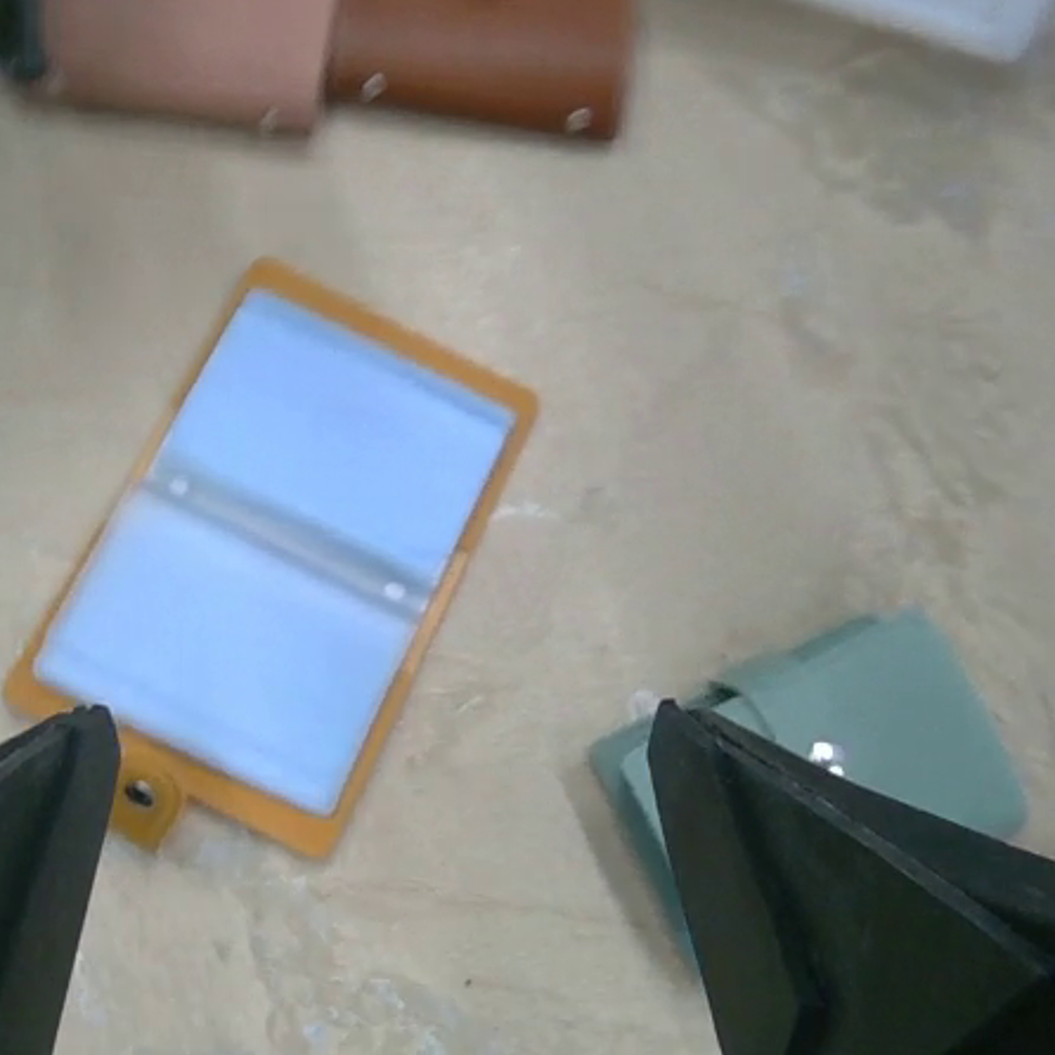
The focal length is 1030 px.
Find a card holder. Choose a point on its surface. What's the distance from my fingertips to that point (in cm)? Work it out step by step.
Where the fingertips would meet: pixel (380, 761), depth ≈ 14.6 cm
Card holder: pixel (242, 620), depth ≈ 30.0 cm
Ahead = object depth - fingertip depth = 30.0 - 14.6 = 15.4 cm
Right of the fingertips ≈ -4.3 cm
Down from the fingertips ≈ -0.3 cm
Distance = √(ahead² + right² + down²) = √(15.4² + (-4.3)² + (-0.3)²) = 16.0 cm
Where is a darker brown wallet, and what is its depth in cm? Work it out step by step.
Location: (486, 13)
Edge pixels: (342, 2), (632, 46)
Size in the image = √((632 - 342)² + (46 - 2)²) = 293 px
Physical size ≈ 10.4 cm
Depth = focal length × physical size / size in the image = 1030 × 10.4 / 293 = 36.6 cm
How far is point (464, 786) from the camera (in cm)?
30.4
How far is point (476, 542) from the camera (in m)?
0.325
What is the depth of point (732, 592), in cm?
33.1
